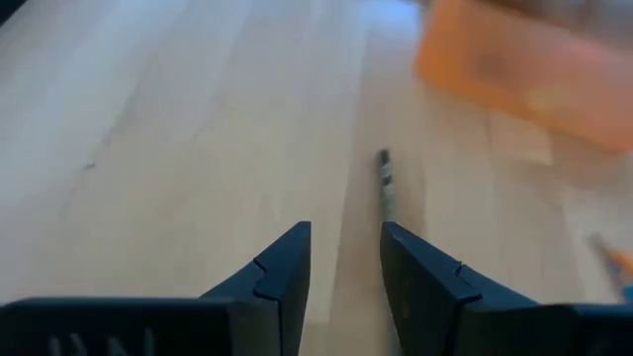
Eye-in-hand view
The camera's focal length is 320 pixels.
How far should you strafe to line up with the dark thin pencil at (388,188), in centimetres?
right: 2.9
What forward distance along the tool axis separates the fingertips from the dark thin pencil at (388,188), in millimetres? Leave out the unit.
77
